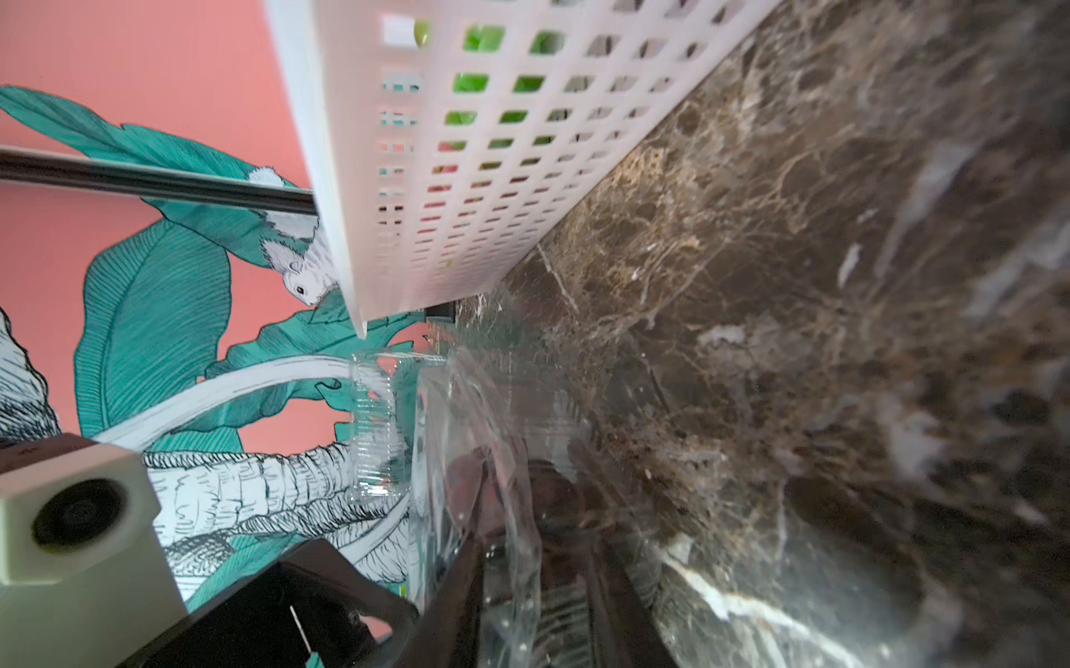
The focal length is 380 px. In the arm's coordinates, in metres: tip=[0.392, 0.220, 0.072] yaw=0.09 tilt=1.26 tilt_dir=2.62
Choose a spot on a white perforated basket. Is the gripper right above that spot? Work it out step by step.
White perforated basket: pixel (432, 214)
Going straight down, the gripper lands at: (707, 528)
Gap right in the image ≈ -0.038 m
Gap up in the image ≈ 0.097 m
Image right, in the arm's axes = (cos(yaw), sin(yaw)) = (cos(0.09), sin(0.09)) = (0.996, 0.090)
Image up, in the arm's axes = (-sin(yaw), cos(yaw)) = (-0.090, 0.996)
Move = gap right × image right + gap up × image up = -0.038 × (0.996, 0.090) + 0.097 × (-0.090, 0.996) = (-0.047, 0.093) m
Goal = tip + move = (0.392, 0.220) + (-0.047, 0.093) = (0.345, 0.313) m
Distance to move = √((-0.047)² + 0.093²) = 0.104 m
Lined up (within 0.02 m)? 0.104 ≥ 0.02, so no
